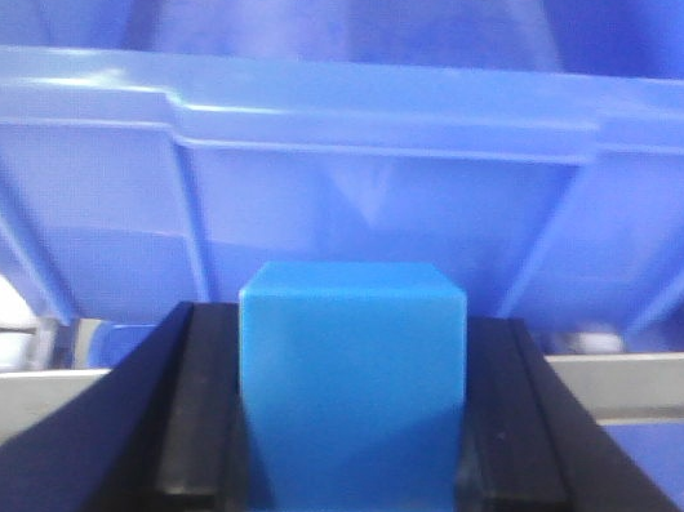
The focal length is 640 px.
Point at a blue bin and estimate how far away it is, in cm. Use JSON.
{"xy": [559, 152], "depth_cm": 19.0}
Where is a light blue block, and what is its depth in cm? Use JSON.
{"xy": [355, 344], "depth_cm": 9.6}
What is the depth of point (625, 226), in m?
0.250
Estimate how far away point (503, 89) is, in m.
0.189
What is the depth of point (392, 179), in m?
0.224
